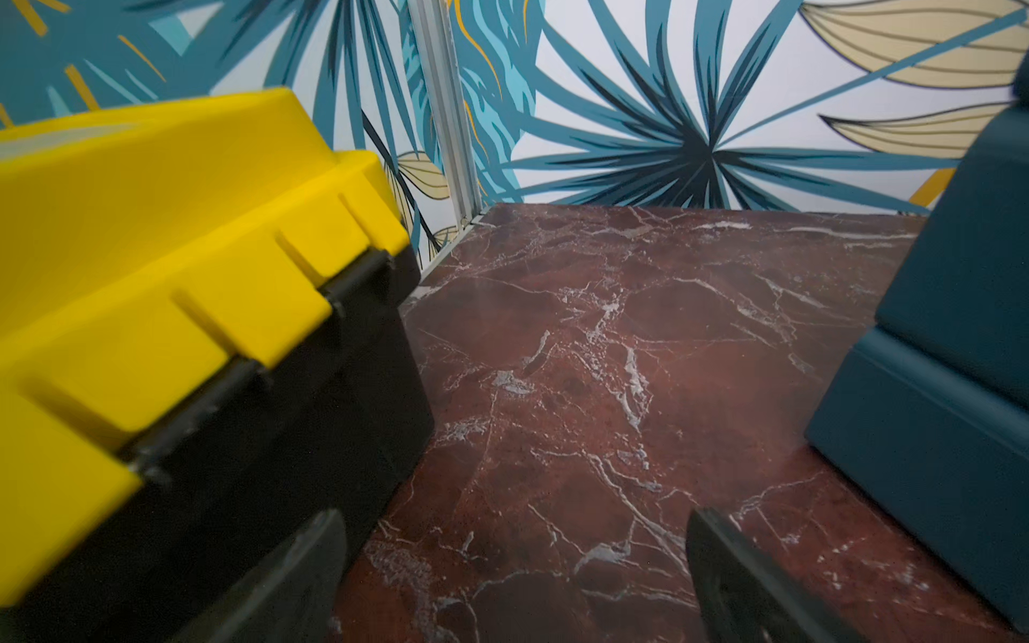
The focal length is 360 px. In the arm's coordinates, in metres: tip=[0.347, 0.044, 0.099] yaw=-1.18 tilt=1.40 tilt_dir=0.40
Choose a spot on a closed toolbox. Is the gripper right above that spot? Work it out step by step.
Closed toolbox: at (168, 278)
Going straight down, the gripper lands at: (530, 637)
Error right in the image ~ -0.073 m
Error up in the image ~ 0.024 m
Image right, in the arm's axes = (cos(yaw), sin(yaw)) = (cos(-1.18), sin(-1.18)) = (0.381, -0.925)
Image up, in the arm's axes = (-sin(yaw), cos(yaw)) = (0.925, 0.381)
Move = error right * image right + error up * image up = -0.073 * (0.381, -0.925) + 0.024 * (0.925, 0.381) = (-0.006, 0.077) m
New position = tip + move = (0.347, 0.044) + (-0.006, 0.077) = (0.341, 0.121) m
Distance to move = sqrt((-0.006)**2 + 0.077**2) = 0.077 m
Lined up (within 0.02 m)? 0.077 >= 0.02, so no
